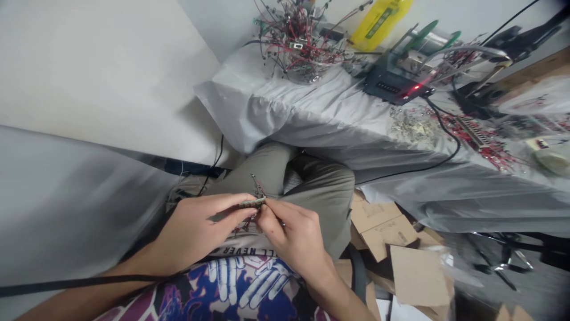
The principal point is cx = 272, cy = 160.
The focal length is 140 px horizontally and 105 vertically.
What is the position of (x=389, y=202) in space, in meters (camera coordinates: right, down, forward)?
(0.672, 0.322, 0.806)

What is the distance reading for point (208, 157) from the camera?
0.609 metres

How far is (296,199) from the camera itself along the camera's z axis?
432 millimetres

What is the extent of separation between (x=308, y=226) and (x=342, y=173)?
0.450 meters

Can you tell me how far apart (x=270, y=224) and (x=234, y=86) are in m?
0.320

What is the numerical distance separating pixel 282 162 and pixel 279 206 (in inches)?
14.81

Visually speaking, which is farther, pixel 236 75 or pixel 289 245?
pixel 236 75

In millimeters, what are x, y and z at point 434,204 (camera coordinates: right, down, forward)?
(872, 319, 760)

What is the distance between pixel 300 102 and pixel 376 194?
2.715ft

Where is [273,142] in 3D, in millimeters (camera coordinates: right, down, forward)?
(4, -99, 603)

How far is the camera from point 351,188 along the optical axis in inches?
20.65

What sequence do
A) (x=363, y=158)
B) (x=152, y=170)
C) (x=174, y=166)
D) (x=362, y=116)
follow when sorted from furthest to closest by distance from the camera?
(x=174, y=166), (x=152, y=170), (x=363, y=158), (x=362, y=116)

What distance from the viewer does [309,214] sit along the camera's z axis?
194mm

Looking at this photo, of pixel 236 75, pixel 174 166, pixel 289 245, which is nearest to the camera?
pixel 289 245

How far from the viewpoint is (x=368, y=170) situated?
65.8 cm

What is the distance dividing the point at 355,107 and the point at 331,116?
8.5cm

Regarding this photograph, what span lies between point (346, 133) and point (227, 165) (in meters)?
0.583

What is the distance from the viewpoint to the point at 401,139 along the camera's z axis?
314mm

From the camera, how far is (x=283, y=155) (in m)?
0.581

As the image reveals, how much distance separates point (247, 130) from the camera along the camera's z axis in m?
0.379

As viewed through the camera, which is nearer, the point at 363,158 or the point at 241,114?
the point at 241,114

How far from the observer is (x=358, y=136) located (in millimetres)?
331

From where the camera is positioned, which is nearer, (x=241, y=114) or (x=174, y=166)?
(x=241, y=114)
